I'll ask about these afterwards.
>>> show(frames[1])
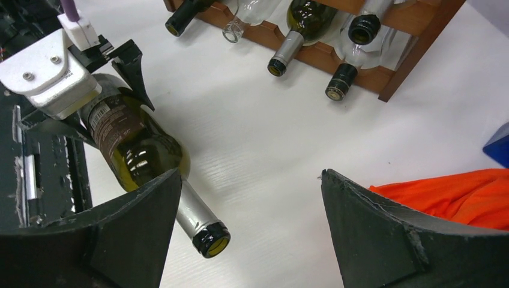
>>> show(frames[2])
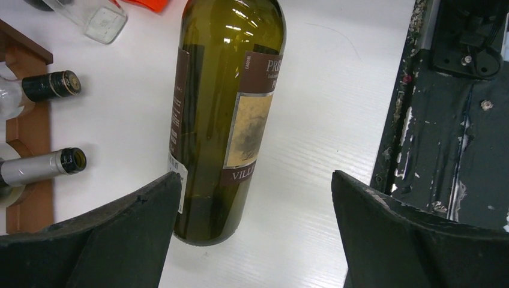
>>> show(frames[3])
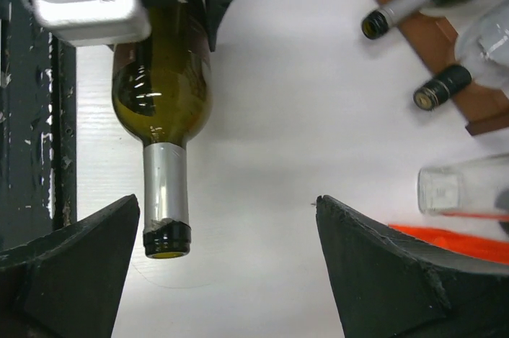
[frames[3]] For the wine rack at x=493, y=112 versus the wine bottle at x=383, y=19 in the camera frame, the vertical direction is down.
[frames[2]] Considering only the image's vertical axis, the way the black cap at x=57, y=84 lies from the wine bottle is up.
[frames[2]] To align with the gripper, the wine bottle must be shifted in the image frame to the right.
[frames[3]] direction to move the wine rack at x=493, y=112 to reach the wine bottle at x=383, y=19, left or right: left
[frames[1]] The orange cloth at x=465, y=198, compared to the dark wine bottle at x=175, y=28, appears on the right side in the image.
